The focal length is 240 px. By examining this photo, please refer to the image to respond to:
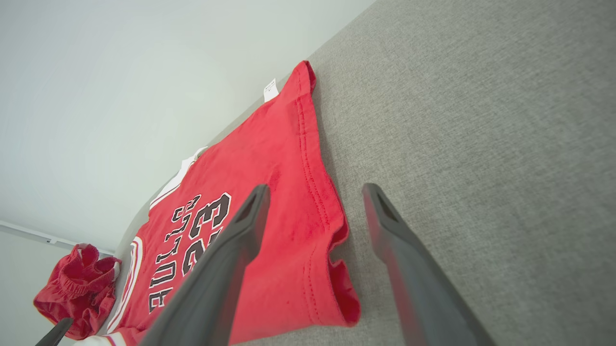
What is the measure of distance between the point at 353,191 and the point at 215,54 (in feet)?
1.589

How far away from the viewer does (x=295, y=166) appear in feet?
0.660

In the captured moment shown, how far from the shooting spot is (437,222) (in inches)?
5.11

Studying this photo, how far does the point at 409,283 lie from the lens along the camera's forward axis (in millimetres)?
67

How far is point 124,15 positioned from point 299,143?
496 millimetres

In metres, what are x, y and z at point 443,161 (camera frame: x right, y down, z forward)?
(0.082, -0.006, 0.143)

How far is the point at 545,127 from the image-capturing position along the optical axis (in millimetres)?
118

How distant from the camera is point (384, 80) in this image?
211mm

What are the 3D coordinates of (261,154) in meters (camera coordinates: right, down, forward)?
(-0.052, -0.018, 0.266)

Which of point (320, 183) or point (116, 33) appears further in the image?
point (116, 33)

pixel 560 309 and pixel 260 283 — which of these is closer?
pixel 560 309

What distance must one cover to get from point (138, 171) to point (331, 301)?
0.869 metres

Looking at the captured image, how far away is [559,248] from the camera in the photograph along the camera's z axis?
0.096 metres

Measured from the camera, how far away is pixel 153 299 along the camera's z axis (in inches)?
10.98

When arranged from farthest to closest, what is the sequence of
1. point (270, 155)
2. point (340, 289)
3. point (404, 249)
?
point (270, 155), point (340, 289), point (404, 249)

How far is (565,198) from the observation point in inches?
3.98

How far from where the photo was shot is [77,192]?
83.9 cm

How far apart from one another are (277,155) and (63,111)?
0.710 metres

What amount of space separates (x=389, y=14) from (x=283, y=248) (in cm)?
28.3

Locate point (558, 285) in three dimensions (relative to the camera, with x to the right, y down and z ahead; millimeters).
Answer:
(102, 47, 92)

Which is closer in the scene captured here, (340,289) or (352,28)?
(340,289)

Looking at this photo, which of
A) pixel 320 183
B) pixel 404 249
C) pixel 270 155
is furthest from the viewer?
pixel 270 155

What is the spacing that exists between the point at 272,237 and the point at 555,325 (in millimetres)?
161
